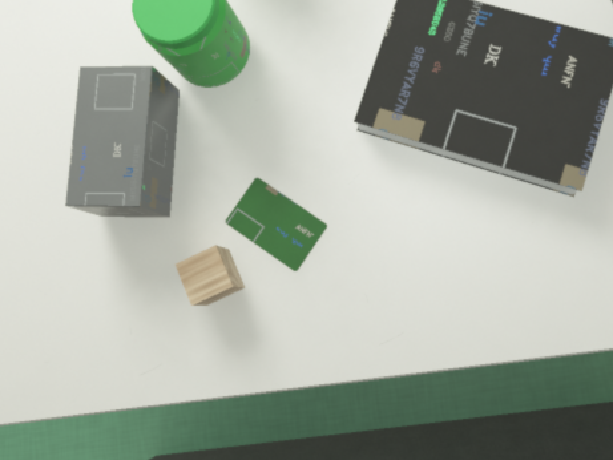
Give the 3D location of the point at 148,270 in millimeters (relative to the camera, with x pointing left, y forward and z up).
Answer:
(150, 622, -37)

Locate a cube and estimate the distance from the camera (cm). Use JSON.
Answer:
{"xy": [209, 275], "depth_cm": 56.9}

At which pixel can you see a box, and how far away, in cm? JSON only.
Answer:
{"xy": [122, 142], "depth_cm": 57.1}

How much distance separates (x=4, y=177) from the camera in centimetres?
66.1

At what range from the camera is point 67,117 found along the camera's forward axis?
0.658 meters

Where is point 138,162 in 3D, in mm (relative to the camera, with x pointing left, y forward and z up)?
(145, 566, 60)

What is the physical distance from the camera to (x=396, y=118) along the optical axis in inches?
22.28

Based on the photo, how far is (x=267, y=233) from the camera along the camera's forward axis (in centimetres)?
60.5

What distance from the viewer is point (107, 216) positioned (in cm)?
63.0

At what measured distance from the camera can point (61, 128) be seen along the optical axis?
657 mm

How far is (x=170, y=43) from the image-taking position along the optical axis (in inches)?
20.95

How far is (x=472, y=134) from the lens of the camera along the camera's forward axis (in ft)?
1.810
